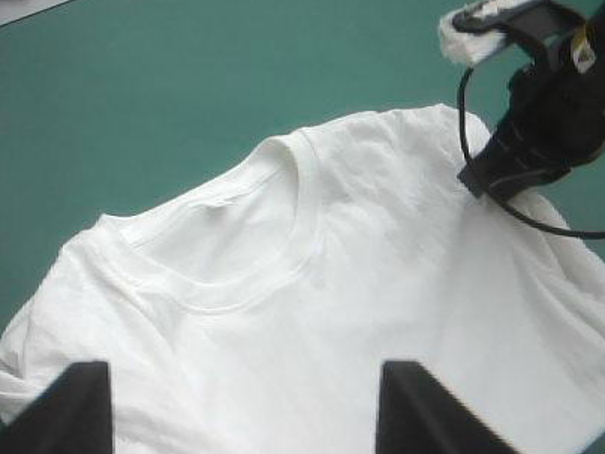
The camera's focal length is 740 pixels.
Q: If you measured straight from point (532, 174) to point (122, 382) with a ruler, what would you get (mm)? Reply in plain English.
A: It's about 302 mm.
Q: Distance of point (520, 409) from camera < 1000 mm? Write 1 for yes and 0 for no.
A: 1
Q: So how far away from us is point (532, 174) in this picture (mm)? Reply in plain English.
A: I'd estimate 516 mm.
